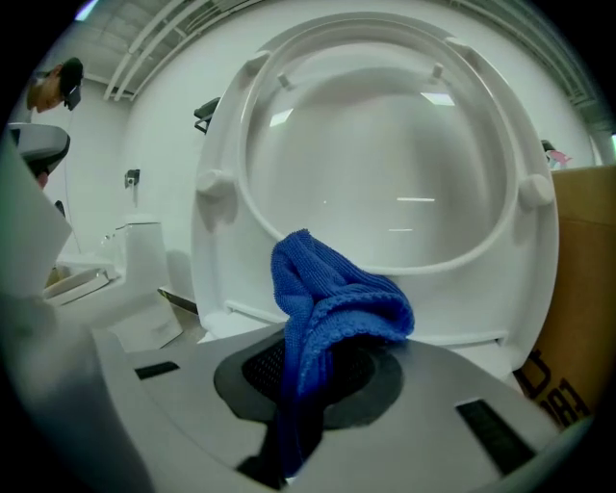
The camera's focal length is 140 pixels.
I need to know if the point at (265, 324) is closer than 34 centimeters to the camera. yep
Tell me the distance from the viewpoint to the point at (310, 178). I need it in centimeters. approximately 16.6 centimeters
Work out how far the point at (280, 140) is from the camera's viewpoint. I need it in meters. approximately 0.177 meters
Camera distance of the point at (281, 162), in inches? approximately 7.0 inches
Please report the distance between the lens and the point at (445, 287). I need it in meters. approximately 0.105 meters
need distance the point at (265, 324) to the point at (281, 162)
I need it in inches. approximately 7.9 inches
